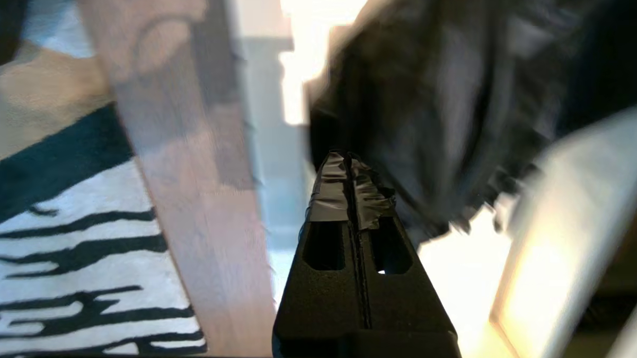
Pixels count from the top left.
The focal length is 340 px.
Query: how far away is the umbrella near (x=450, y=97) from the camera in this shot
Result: 15.5 cm, roughly.
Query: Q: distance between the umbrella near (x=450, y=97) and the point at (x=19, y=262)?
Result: I'd say 78.8 cm.
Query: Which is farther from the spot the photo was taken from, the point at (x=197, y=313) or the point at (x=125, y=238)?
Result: The point at (x=197, y=313) lies farther out.
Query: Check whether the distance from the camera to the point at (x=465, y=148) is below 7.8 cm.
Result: no
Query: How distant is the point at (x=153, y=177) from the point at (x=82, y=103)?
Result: Just about 14.7 cm.
